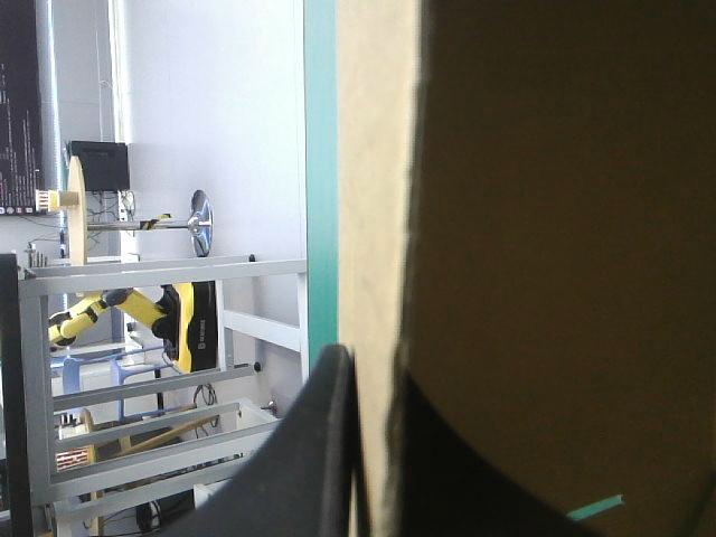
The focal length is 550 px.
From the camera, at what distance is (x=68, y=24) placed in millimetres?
4166

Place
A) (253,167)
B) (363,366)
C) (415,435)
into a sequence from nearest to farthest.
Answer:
1. (415,435)
2. (363,366)
3. (253,167)

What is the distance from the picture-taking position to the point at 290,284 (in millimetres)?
2086

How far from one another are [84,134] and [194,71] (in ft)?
5.917

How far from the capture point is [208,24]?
2629 millimetres

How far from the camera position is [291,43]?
2.018 m

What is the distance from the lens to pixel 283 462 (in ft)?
0.246

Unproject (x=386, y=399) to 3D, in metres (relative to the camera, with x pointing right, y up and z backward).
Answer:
(0.005, -0.026, -0.090)

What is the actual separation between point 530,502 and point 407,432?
0.072 feet

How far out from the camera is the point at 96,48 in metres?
4.252

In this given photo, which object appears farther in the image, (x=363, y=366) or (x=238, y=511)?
(x=363, y=366)

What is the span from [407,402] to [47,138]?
462.2 cm

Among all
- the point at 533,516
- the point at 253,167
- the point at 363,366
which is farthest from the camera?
the point at 253,167

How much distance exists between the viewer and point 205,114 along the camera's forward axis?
8.916ft

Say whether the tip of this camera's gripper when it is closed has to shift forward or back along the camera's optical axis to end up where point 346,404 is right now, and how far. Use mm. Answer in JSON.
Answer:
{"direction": "back", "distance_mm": 27}

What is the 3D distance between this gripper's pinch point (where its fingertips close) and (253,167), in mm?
2259

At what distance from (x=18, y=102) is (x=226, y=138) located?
7.908 ft

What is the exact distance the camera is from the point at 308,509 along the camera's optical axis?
0.207 feet

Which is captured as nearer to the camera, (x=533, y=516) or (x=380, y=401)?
(x=533, y=516)

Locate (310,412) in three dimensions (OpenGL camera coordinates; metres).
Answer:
(-0.007, -0.027, -0.089)

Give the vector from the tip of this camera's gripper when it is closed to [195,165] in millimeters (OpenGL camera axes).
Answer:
(-816, 423, -2735)

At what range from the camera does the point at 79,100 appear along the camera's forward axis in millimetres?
4159

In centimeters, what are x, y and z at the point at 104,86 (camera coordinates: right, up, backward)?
(-188.8, 117.3, -423.7)

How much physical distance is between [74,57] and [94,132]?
57.2cm

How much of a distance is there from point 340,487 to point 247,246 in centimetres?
235.1

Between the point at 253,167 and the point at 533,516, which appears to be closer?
the point at 533,516
